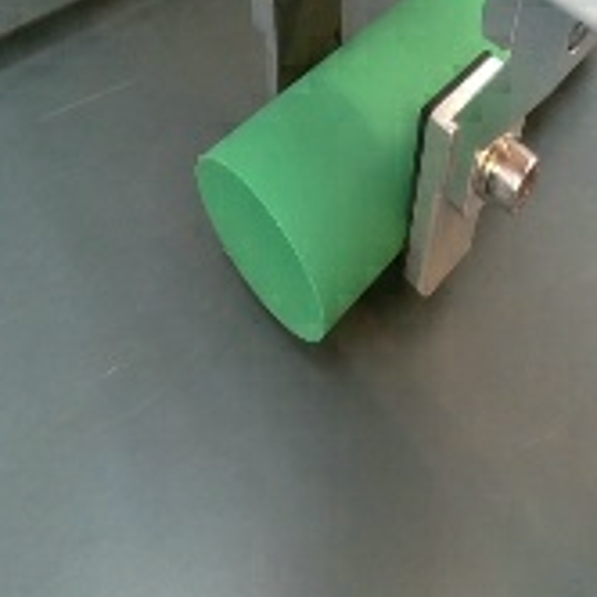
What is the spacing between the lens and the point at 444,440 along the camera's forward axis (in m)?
0.129

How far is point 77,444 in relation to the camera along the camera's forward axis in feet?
0.425

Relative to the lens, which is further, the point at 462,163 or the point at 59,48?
the point at 59,48

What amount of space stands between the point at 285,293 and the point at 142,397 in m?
0.039

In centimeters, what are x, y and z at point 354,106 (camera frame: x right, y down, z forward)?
(1.3, -3.3, 12.9)

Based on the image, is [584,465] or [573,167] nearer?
[584,465]

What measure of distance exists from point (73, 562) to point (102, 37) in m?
0.134

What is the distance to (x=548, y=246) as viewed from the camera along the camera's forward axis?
0.154 m

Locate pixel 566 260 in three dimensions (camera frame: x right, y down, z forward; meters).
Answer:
(0.074, -0.008, 0.152)

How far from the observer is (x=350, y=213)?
0.400ft

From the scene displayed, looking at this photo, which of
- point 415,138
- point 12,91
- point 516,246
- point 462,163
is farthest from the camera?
point 12,91

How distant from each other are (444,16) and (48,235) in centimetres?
11.5

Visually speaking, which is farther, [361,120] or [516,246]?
[516,246]

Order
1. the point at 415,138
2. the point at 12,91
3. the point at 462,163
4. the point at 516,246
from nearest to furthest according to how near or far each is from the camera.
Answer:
the point at 462,163
the point at 415,138
the point at 516,246
the point at 12,91

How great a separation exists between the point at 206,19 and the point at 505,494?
15.3 cm

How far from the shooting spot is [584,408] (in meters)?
0.132

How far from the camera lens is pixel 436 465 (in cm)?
12.6

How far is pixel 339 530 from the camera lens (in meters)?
0.120

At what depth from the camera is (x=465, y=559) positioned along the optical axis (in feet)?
0.384

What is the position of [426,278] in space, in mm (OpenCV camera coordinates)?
(31, -4, 134)

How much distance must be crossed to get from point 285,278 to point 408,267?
3.3cm

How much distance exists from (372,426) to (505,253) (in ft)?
0.183

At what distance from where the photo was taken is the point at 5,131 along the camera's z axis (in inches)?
6.88
